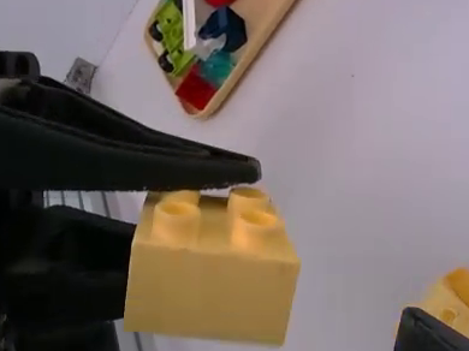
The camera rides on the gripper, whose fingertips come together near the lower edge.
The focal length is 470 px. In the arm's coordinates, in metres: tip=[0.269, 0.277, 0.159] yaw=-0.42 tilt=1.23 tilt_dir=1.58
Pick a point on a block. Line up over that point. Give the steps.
Block: pixel (213, 285)
Spot straight below the gripper: (205, 337)
Gap right in the picture ≈ 0.008 m
Gap up in the picture ≈ 0.008 m
Picture right, in the arm's axes = (cos(yaw), sin(yaw)) = (cos(-0.42), sin(-0.42)) = (0.913, -0.408)
Picture up, in the arm's axes = (-sin(yaw), cos(yaw)) = (0.408, 0.913)
Move = gap right · picture right + gap up · picture up = 0.008 · (0.913, -0.408) + 0.008 · (0.408, 0.913) = (0.011, 0.004) m
New position = tip + move = (0.269, 0.277) + (0.011, 0.004) = (0.280, 0.281) m
Length of the move = √(0.011² + 0.004²) = 0.012 m
Lined up before the move (within 0.02 m)? 0.012 < 0.02, so yes
